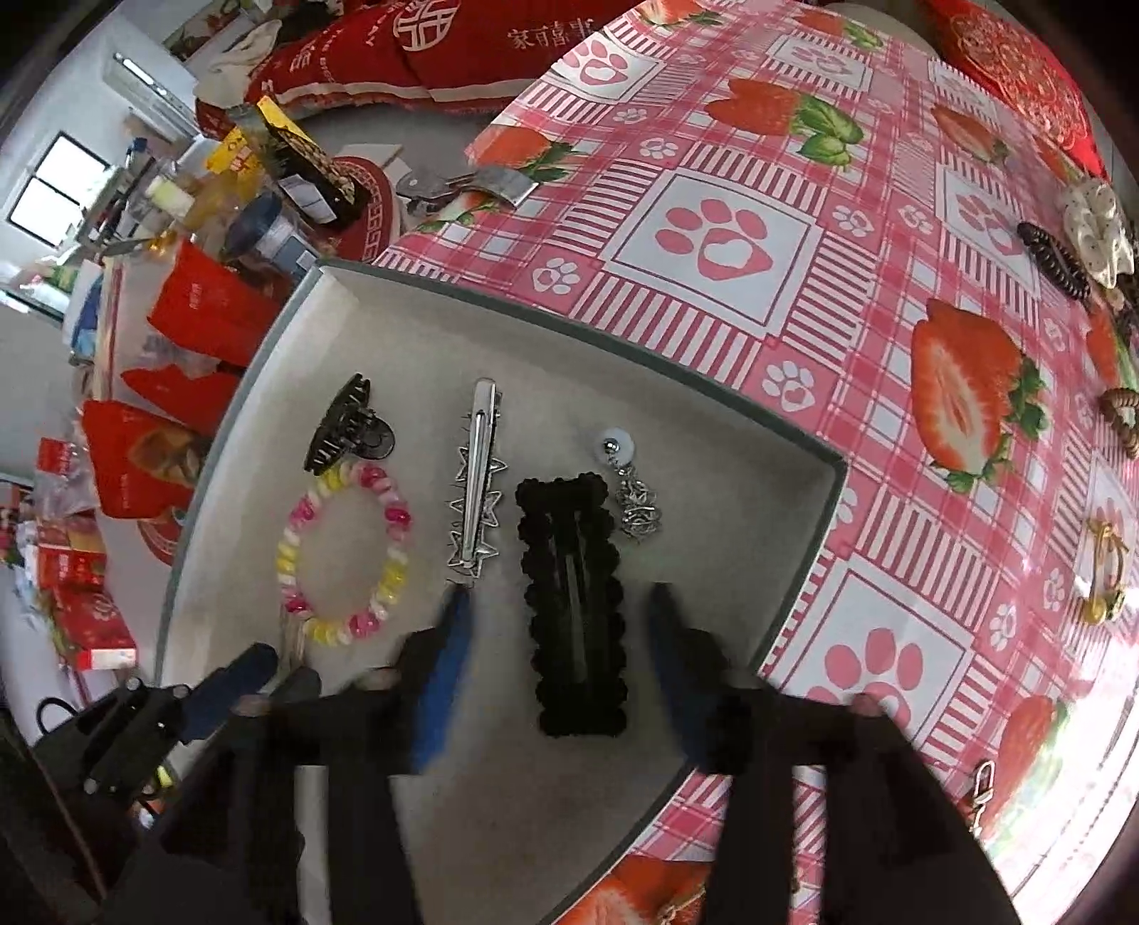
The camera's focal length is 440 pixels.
(1) I'd like to know the width of the black scalloped clip at (571,560). In millimetres, please.
Solution: 26
(2) distance camera the white tray
In millimetres, please.
Solution: 121
